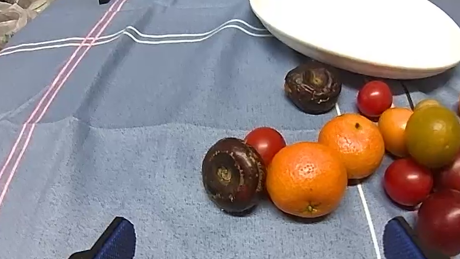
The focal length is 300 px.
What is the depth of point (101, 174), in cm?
19.4
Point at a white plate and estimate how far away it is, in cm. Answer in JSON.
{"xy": [360, 23], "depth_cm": 33.8}
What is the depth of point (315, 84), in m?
0.232
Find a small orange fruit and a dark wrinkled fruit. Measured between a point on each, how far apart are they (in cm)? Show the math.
Small orange fruit: at (308, 177), depth ≈ 15.2 cm
Dark wrinkled fruit: at (233, 170), depth ≈ 16.6 cm
Difference in the image plane ≈ 3.9 cm
Depth difference = 16.6 − 15.2 = 1.4 cm
Straight-line distance = √(difference in the image plane² + depth difference²) = √(3.9² + 1.4²) = 4.1 cm
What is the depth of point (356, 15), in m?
0.354
